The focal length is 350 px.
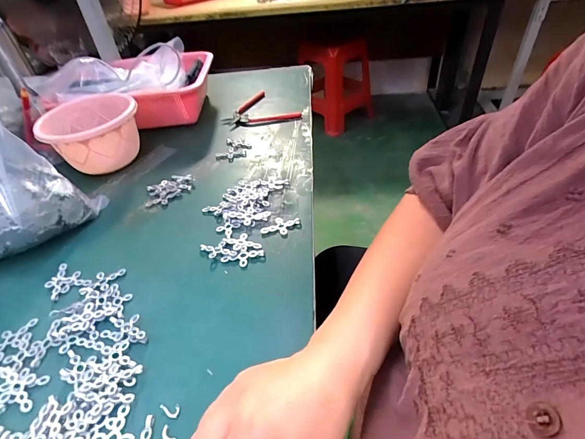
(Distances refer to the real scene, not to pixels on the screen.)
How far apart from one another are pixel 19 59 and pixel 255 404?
764 millimetres

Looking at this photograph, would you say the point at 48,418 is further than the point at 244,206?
No

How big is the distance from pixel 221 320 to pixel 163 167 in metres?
0.317

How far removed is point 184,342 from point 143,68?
1.864 feet

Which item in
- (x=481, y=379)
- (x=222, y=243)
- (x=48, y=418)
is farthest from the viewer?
(x=222, y=243)

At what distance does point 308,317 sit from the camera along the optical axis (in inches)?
13.01

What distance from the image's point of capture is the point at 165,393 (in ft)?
0.946

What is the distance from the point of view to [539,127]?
0.690 ft

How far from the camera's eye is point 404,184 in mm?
1571

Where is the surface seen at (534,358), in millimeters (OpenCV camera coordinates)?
(106, 61, 151)

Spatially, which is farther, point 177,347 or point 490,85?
point 490,85

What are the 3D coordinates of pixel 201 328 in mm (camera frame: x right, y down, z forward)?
(-88, 105, 333)

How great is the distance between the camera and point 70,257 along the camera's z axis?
414mm

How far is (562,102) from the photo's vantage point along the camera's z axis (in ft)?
0.650

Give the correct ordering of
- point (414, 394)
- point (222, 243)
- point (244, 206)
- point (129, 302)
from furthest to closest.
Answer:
point (244, 206) → point (222, 243) → point (129, 302) → point (414, 394)

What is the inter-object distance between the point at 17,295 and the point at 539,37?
7.176 ft

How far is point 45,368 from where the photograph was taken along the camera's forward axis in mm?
316

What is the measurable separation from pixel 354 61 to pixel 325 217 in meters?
1.010

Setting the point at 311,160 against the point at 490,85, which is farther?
the point at 490,85

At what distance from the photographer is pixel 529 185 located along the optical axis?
0.184 metres

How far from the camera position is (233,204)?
458mm

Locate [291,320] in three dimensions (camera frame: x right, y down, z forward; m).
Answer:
(-0.001, 0.098, 0.333)

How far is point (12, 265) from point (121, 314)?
0.185m
